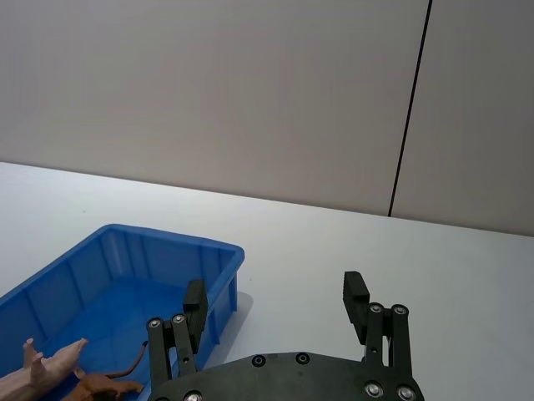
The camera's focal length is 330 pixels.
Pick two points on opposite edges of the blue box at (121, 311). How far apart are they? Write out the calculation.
True span ≈ 15.6 cm
Edge pixels: (118, 224), (124, 369)
Apparent span = √((124 − 118)² + (369 − 224)²) = 145 px
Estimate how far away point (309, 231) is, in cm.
50.6
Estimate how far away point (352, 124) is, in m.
0.507
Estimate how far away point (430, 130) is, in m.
0.476
